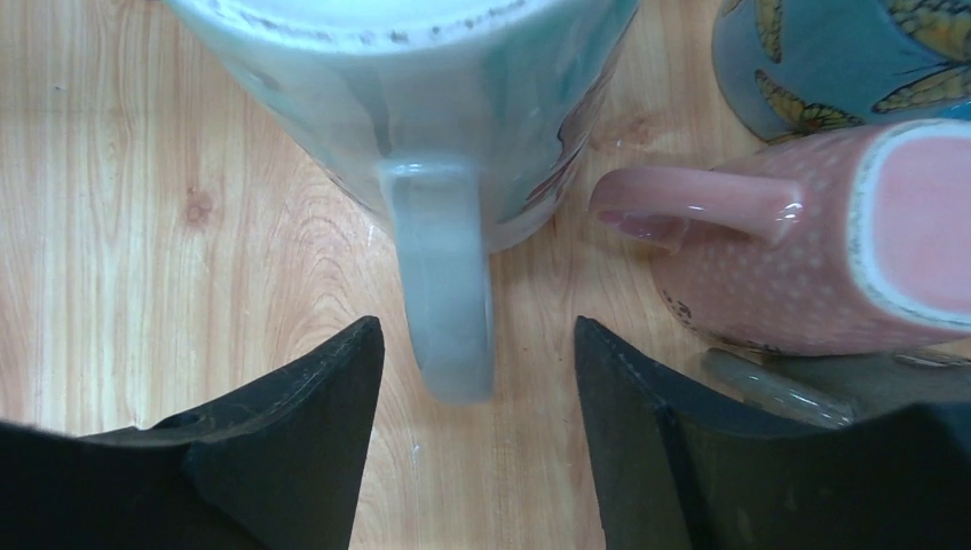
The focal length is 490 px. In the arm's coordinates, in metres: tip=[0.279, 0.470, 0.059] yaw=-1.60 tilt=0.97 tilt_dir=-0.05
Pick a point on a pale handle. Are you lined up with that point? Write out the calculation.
Pale handle: pixel (429, 189)
Spot straight below the gripper: (461, 331)
Error right in the picture ~ -0.005 m
Error up in the picture ~ 0.028 m
Picture right, in the arm's axes = (cos(yaw), sin(yaw)) = (cos(-1.60), sin(-1.60)) = (-0.029, -1.000)
Picture up, in the arm's axes = (-sin(yaw), cos(yaw)) = (1.000, -0.029)
Move = error right * picture right + error up * picture up = -0.005 * (-0.029, -1.000) + 0.028 * (1.000, -0.029) = (0.028, 0.004) m
Goal = tip + move = (0.279, 0.470) + (0.028, 0.004) = (0.307, 0.474) m
Distance to move = sqrt(0.028**2 + 0.004**2) = 0.028 m
Lined up (within 0.02 m)? 0.028 >= 0.02, so no
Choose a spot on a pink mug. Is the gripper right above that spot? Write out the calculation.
Pink mug: pixel (814, 234)
Spot straight below the gripper: (461, 331)
Error right in the picture ~ 0.078 m
Error up in the picture ~ 0.021 m
Picture right, in the arm's axes = (cos(yaw), sin(yaw)) = (cos(-1.60), sin(-1.60)) = (-0.029, -1.000)
Picture up, in the arm's axes = (-sin(yaw), cos(yaw)) = (1.000, -0.029)
Move = error right * picture right + error up * picture up = 0.078 * (-0.029, -1.000) + 0.021 * (1.000, -0.029) = (0.019, -0.079) m
Goal = tip + move = (0.279, 0.470) + (0.019, -0.079) = (0.298, 0.391) m
Distance to move = sqrt(0.019**2 + (-0.079)**2) = 0.081 m
Lined up (within 0.02 m)? 0.081 >= 0.02, so no
